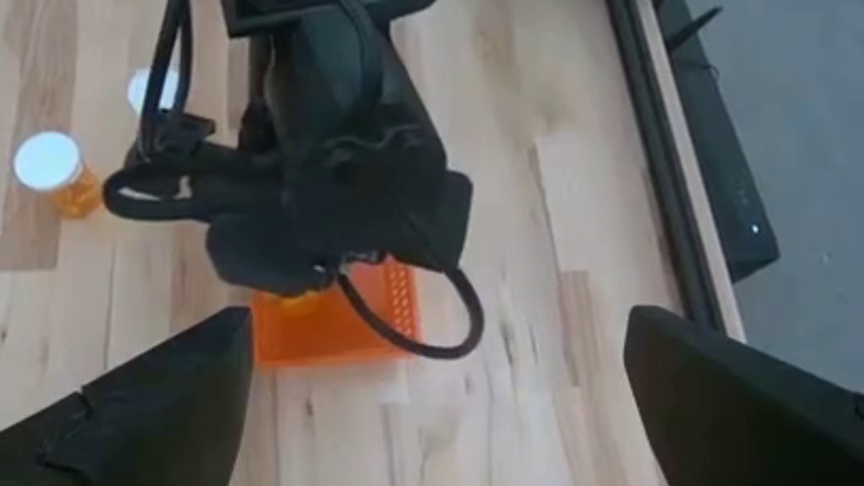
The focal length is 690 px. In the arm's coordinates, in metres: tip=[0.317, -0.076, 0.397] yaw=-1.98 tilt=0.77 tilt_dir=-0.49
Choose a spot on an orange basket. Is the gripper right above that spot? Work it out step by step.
Orange basket: at (310, 330)
Going straight down, the gripper lands at: (342, 470)
Error right in the image ~ -0.026 m
Error up in the image ~ 0.100 m
Image right, in the arm's axes = (cos(yaw), sin(yaw)) = (cos(-1.98), sin(-1.98)) = (-0.398, -0.917)
Image up, in the arm's axes = (-sin(yaw), cos(yaw)) = (0.917, -0.398)
Move = error right * image right + error up * image up = -0.026 * (-0.398, -0.917) + 0.100 * (0.917, -0.398) = (0.102, -0.016) m
Target = tip + move = (0.317, -0.076) + (0.102, -0.016) = (0.419, -0.092) m
Distance to move = sqrt(0.102**2 + (-0.016)**2) = 0.103 m
Lined up (within 0.02 m)? 0.103 >= 0.02, so no
